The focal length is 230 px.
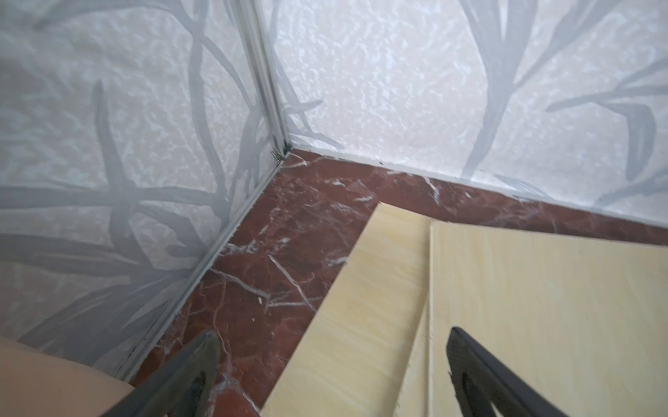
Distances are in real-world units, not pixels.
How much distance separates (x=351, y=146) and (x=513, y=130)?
0.27 m

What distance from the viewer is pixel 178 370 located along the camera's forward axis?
7.2 centimetres

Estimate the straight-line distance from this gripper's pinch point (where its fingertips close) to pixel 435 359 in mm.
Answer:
179

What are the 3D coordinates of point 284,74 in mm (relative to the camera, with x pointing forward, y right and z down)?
(433, -89, -230)

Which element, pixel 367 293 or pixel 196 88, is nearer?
pixel 367 293

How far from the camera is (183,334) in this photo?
0.29 m

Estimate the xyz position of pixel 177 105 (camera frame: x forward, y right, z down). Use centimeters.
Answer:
(31.7, -20.9, -12.9)

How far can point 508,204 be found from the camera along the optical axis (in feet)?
1.26

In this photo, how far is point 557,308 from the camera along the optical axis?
0.24m

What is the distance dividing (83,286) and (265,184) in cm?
27.3

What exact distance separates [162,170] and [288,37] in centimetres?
27.4

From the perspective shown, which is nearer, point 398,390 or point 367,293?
point 398,390

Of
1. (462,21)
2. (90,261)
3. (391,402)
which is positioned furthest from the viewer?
(462,21)

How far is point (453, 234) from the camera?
31.3 centimetres

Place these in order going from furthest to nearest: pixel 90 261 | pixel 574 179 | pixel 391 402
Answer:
pixel 574 179, pixel 90 261, pixel 391 402

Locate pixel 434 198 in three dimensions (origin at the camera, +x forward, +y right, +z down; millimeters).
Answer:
(402, 176, -14)

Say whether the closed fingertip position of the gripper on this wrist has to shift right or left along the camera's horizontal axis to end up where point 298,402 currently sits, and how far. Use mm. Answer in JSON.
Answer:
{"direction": "left", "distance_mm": 35}

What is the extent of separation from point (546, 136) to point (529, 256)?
19.4cm

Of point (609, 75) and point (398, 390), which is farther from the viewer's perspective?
point (609, 75)

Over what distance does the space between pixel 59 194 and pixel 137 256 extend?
11.1 cm

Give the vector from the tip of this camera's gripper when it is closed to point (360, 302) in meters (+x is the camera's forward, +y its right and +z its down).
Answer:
(0.197, 0.036, 0.061)

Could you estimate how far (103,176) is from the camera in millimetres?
259

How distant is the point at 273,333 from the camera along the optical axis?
29.2cm

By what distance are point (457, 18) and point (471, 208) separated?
253 millimetres

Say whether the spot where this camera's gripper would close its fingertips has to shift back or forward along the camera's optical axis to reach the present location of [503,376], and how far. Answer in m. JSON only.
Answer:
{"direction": "back", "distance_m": 0.027}

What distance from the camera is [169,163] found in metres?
0.32

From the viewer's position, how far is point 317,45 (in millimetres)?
377
